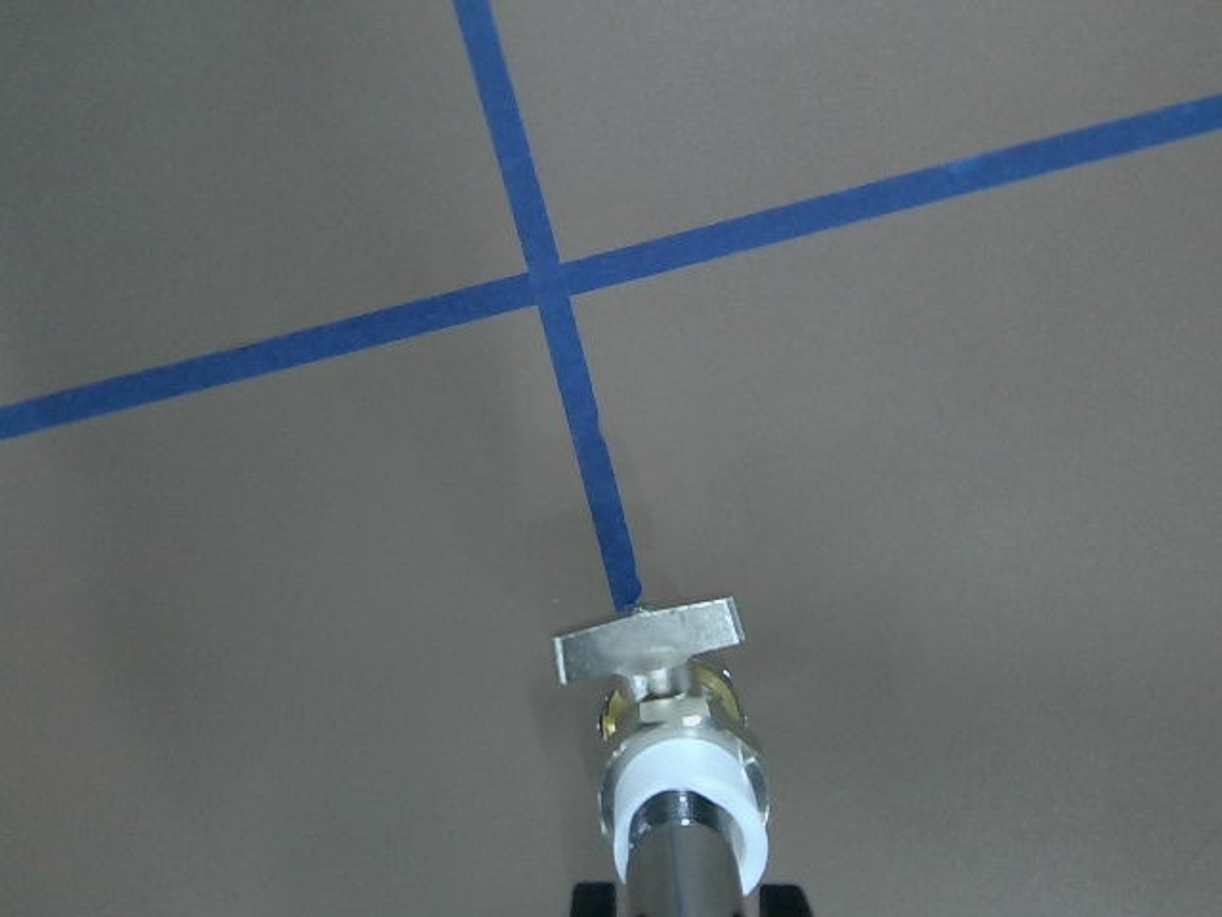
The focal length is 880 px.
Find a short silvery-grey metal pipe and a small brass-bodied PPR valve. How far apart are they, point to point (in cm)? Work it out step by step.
Short silvery-grey metal pipe: at (688, 868), depth ~ 16.1 cm
Small brass-bodied PPR valve: at (669, 723), depth ~ 20.4 cm
Offset in the image plane ~ 1.3 cm
Depth offset = 20.4 - 16.1 = 4.3 cm
Distance = sqrt(offset in the image plane**2 + depth offset**2) = sqrt(1.3**2 + 4.3**2) = 4.5 cm
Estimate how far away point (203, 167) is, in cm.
26.2
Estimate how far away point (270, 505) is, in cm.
27.6
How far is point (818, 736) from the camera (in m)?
0.283
